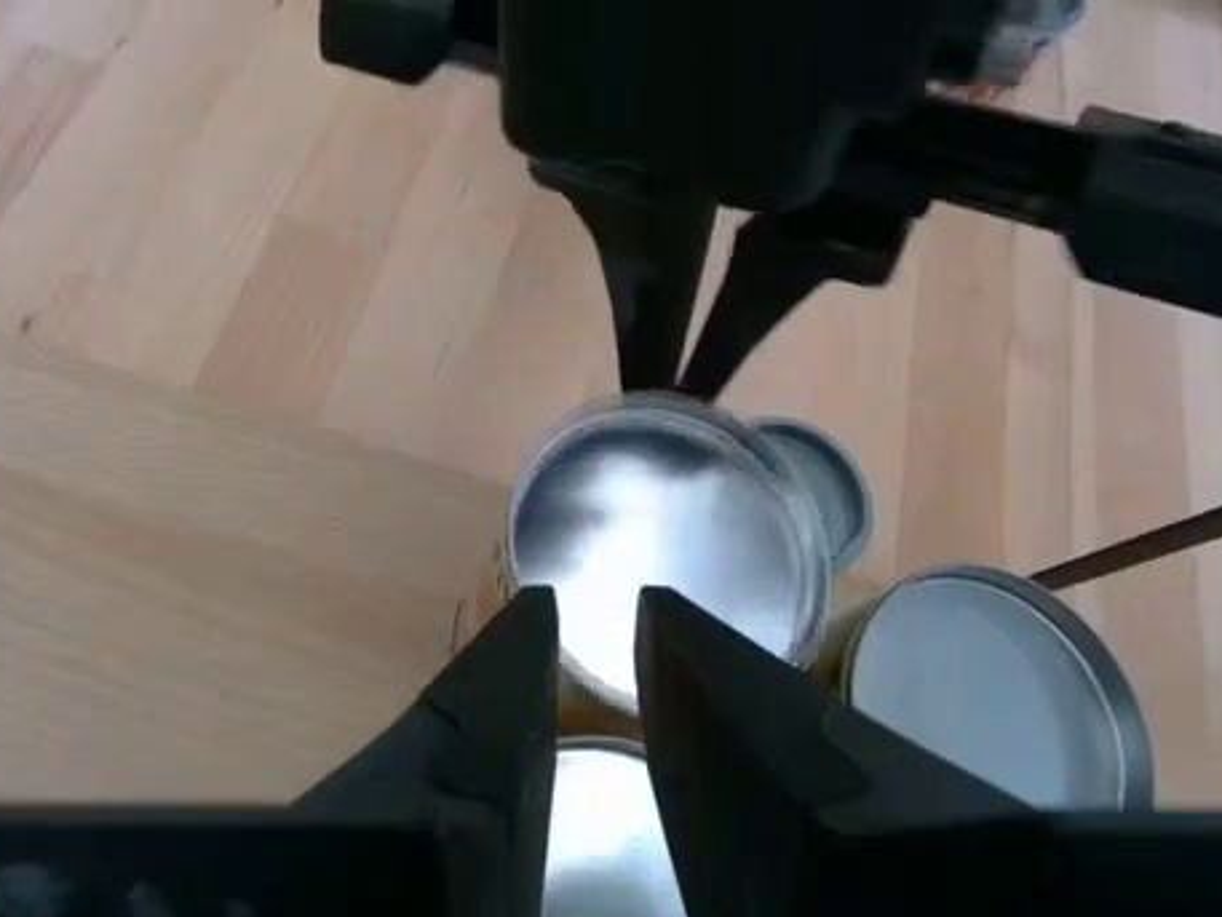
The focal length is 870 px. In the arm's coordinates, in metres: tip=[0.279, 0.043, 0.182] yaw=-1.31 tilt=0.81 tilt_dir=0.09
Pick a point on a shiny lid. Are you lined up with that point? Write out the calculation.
Shiny lid: pixel (605, 819)
Where the gripper would land if lowered vertically: (438, 782)
Error right in the picture ~ 0.015 m
Error up in the picture ~ -0.020 m
Picture right, in the arm's axes = (cos(yaw), sin(yaw)) = (cos(-1.31), sin(-1.31)) = (0.258, -0.966)
Picture up, in the arm's axes = (-sin(yaw), cos(yaw)) = (0.966, 0.258)
Move = error right * picture right + error up * picture up = 0.015 * (0.258, -0.966) + (-0.020) * (0.966, 0.258) = (-0.015, -0.020) m
Target = tip + move = (0.279, 0.043) + (-0.015, -0.020) = (0.264, 0.023) m
Distance to move = sqrt((-0.015)**2 + (-0.020)**2) = 0.025 m
Lined up (within 0.02 m)? 0.025 >= 0.02, so no
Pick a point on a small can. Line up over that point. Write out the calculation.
Small can: pixel (961, 659)
Where the gripper would land if lowered vertically: (438, 782)
Error right in the picture ~ 0.097 m
Error up in the picture ~ 0.014 m
Picture right, in the arm's axes = (cos(yaw), sin(yaw)) = (cos(-1.31), sin(-1.31)) = (0.258, -0.966)
Picture up, in the arm's axes = (-sin(yaw), cos(yaw)) = (0.966, 0.258)
Move = error right * picture right + error up * picture up = 0.097 * (0.258, -0.966) + 0.014 * (0.966, 0.258) = (0.039, -0.090) m
Target = tip + move = (0.279, 0.043) + (0.039, -0.090) = (0.318, -0.047) m
Distance to move = sqrt(0.039**2 + (-0.090)**2) = 0.098 m
Lined up to begin with (within 0.02 m)? 0.098 >= 0.02, so no
